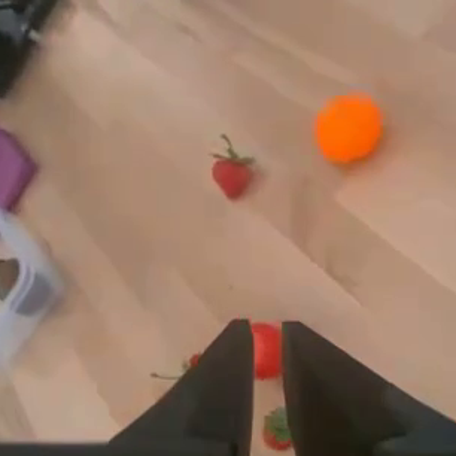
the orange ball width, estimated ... 5 centimeters
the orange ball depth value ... 36 centimeters
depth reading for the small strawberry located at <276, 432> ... 36 centimeters
